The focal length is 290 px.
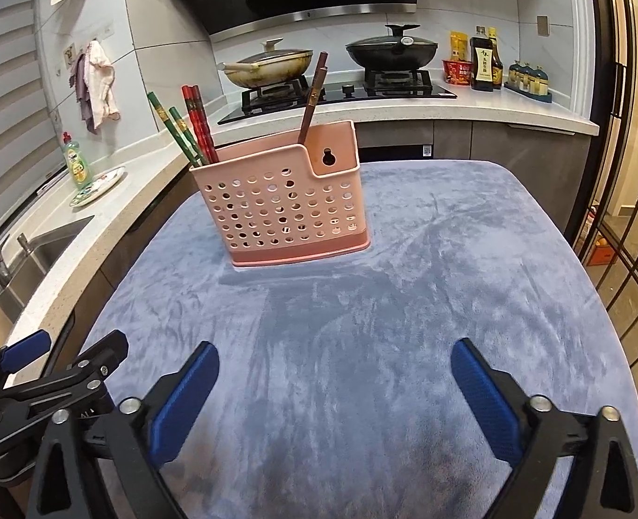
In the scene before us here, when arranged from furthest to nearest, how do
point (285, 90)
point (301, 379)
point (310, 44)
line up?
point (310, 44) → point (285, 90) → point (301, 379)

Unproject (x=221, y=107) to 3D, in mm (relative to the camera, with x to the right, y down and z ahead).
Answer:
(-451, -686, 1130)

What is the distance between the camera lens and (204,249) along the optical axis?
0.425 m

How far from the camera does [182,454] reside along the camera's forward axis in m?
0.196

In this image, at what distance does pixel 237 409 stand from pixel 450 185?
17.17 inches

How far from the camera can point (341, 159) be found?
1.072 ft

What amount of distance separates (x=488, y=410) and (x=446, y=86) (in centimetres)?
115.5

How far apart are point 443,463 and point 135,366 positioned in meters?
0.332

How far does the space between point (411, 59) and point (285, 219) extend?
789mm

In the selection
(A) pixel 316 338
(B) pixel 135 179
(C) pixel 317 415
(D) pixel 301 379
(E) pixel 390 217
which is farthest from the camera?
(B) pixel 135 179

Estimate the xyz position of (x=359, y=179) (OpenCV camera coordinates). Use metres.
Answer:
(0.043, -0.086, 0.300)

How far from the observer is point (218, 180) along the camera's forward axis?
29.5 cm

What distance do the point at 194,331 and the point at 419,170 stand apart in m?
0.444

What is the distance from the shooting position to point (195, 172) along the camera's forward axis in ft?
0.952

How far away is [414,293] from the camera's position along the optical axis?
285 millimetres

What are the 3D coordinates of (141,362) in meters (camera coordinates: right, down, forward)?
(-0.213, 0.120, 0.281)

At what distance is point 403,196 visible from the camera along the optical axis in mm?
426

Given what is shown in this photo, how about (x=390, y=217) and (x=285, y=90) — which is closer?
(x=390, y=217)

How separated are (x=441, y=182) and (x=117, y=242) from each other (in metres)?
0.602

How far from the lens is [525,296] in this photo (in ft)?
0.811

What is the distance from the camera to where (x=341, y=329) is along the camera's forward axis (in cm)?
27.2

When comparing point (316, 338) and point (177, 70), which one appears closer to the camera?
point (316, 338)

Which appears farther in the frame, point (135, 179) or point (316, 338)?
point (135, 179)
